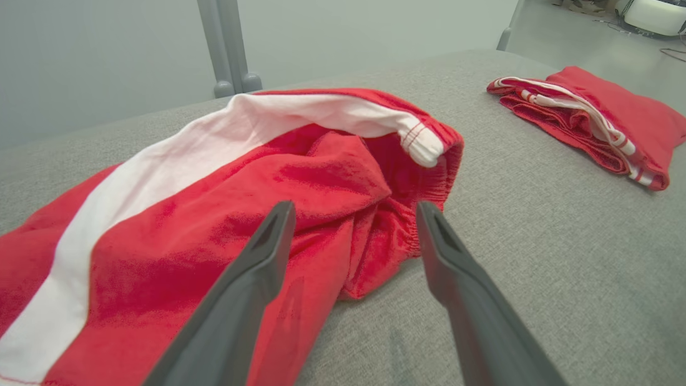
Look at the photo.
**hey which is further back, the garment at (196, 185) or the surface at (588, 117)**
The surface at (588, 117).

**Judge whether the surface at (570, 140) lies more than 16 cm away from the camera. Answer yes or no.**
Yes.

**Need depth of the surface at (568, 133) from the camera. (in cm) Roughly is fine.**
Roughly 29 cm.

**For this image, is the surface at (60, 368) less than 4.5 cm away from the camera? Answer yes or no.**
No.

**What's the camera depth reading for the surface at (220, 120)? (in cm) Roughly is fine.**
Roughly 17 cm.

**In this picture, how far from the camera is the surface at (218, 65)? (in cm) Roughly is fine.**
Roughly 59 cm.

**Check whether the distance from the camera to the surface at (323, 125) exceeds 11 cm. Answer yes or no.**
Yes.

